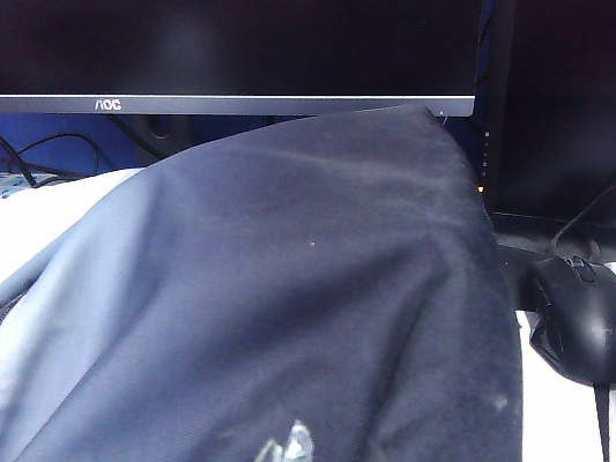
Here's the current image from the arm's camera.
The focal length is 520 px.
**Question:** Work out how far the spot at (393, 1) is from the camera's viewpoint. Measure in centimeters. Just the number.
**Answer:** 40.5

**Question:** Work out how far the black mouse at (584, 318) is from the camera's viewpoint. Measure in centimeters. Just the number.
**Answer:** 34.1

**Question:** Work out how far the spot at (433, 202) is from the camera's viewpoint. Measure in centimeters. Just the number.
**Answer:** 19.5

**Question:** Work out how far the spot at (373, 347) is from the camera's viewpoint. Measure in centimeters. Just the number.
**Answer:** 15.1

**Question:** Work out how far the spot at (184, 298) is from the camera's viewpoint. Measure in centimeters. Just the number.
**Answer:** 17.7

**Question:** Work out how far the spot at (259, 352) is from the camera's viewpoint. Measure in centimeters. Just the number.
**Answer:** 16.1

